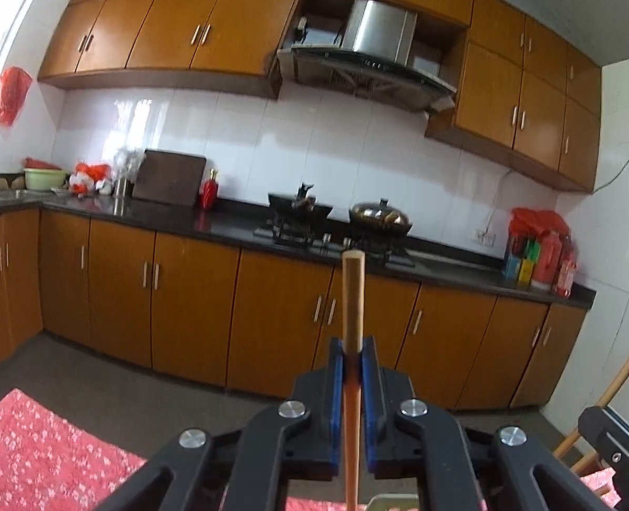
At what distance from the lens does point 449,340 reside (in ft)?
4.423

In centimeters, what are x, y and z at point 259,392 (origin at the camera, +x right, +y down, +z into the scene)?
(-26.8, 62.4, 137.4)

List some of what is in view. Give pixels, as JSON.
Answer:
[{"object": "table", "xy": [29, 481]}]

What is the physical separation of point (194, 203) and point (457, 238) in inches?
61.41

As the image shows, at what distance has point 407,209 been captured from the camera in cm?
179.4

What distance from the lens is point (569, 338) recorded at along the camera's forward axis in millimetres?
1380

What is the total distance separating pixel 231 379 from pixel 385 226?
99.1 cm

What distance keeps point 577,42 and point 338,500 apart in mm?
2871

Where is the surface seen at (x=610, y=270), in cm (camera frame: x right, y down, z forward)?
(165.9, 6.6, 123.6)

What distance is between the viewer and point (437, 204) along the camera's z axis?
1.792 meters

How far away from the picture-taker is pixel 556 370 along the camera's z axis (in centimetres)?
142.0

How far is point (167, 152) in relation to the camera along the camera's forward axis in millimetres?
1642

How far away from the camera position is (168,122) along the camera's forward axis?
1.664 meters

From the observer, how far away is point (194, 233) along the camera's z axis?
1.223 m

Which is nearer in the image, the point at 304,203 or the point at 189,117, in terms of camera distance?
the point at 304,203

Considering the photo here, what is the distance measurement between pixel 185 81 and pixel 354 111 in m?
0.969

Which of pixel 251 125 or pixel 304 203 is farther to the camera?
pixel 251 125

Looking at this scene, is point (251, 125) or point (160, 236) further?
point (251, 125)
